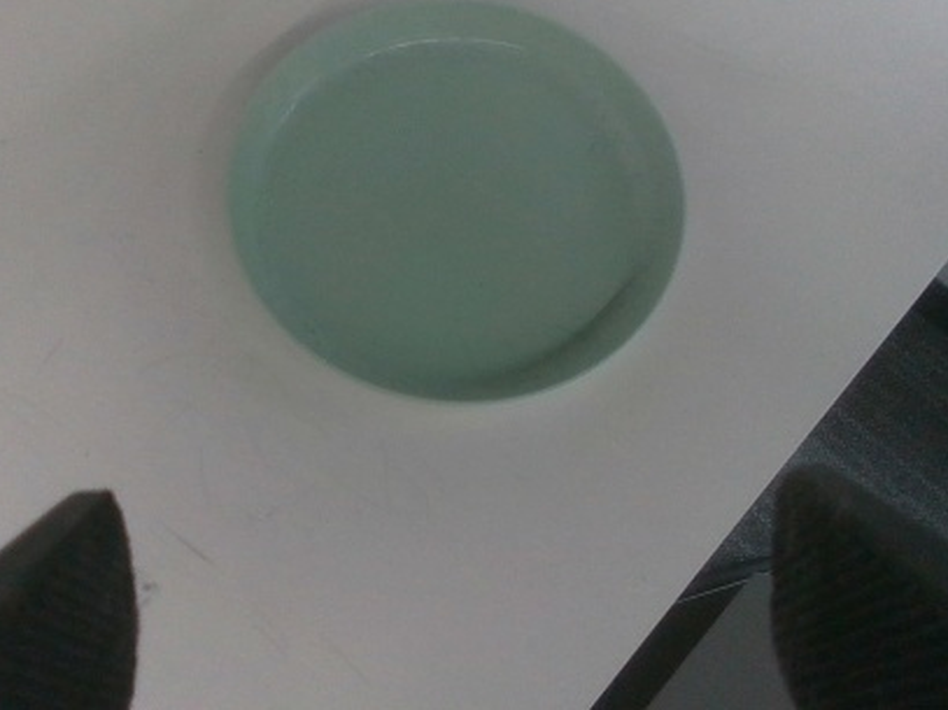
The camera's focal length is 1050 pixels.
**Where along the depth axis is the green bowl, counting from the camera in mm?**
about 440 millimeters

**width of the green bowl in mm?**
about 185 millimeters

